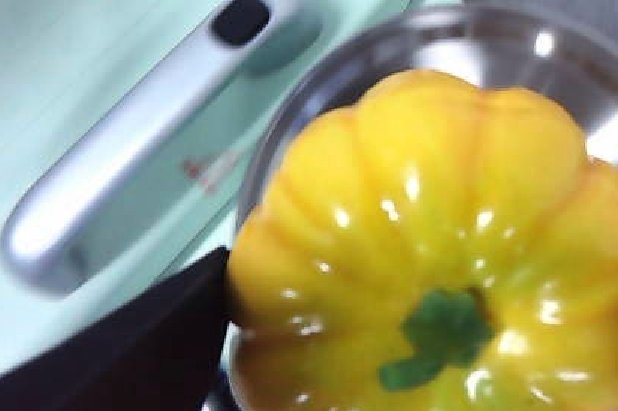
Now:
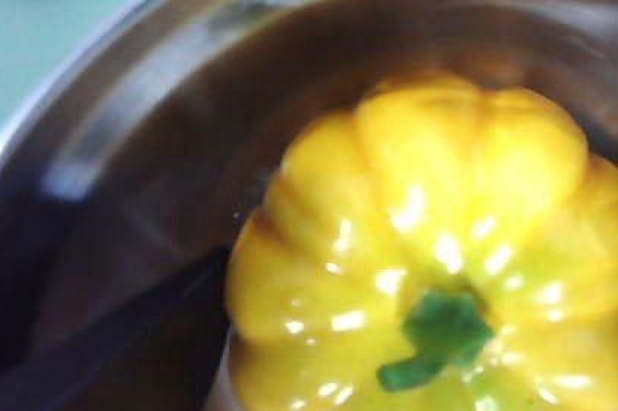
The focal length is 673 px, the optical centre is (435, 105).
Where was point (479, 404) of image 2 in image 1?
moved
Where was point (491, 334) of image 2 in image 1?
moved
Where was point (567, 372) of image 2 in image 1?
moved
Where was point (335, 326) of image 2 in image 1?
moved
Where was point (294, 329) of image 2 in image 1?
moved
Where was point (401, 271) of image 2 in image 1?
moved
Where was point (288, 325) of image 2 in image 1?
moved
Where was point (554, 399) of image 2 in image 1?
moved
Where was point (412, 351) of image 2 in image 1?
moved
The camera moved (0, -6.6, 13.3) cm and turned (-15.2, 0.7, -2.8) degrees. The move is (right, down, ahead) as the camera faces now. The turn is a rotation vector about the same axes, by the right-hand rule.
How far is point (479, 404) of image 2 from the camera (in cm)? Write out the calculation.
Same point in image 1: it moved, so can't triangulate
Depth ≈ 9.8 cm
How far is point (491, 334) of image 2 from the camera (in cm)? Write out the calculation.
Same point in image 1: it moved, so can't triangulate
Depth ≈ 9.8 cm
